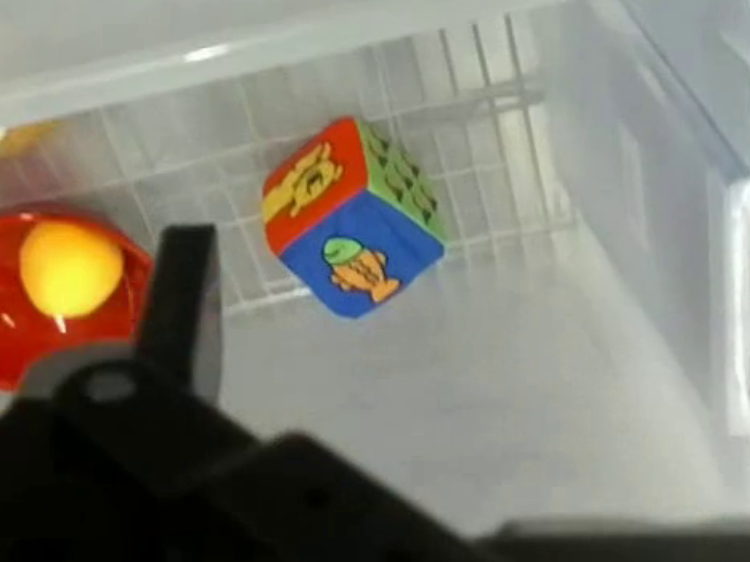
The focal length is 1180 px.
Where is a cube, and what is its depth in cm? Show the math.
Location: (352, 214)
Edge pixels: (294, 154), (411, 280)
Apparent size = sqrt((411 - 294)^2 + (280 - 154)^2) = 172 px
Physical size: about 10.9 cm
Distance = focal length * physical size / apparent size = 1180 * 10.9 / 172 = 74.8 cm
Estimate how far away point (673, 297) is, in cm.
62.8
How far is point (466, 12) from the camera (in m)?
0.451
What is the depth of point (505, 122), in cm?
74.9
